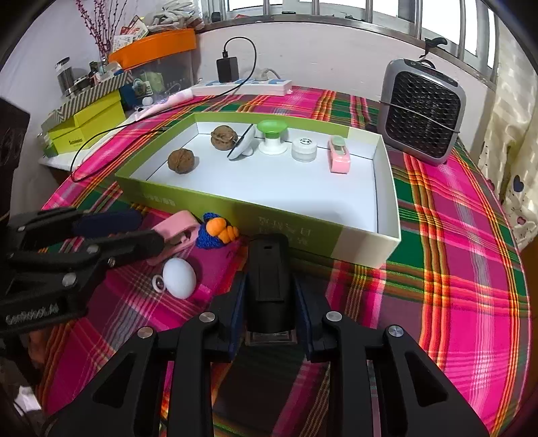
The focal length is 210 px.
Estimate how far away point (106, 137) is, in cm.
33.2
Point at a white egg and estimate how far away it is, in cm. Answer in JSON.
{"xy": [178, 273], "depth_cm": 11.0}
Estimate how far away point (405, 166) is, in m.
0.208
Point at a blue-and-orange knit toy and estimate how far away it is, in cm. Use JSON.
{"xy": [215, 232], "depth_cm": 13.3}
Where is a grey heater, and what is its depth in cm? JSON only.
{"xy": [423, 104], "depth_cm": 16.4}
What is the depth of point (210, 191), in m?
0.184
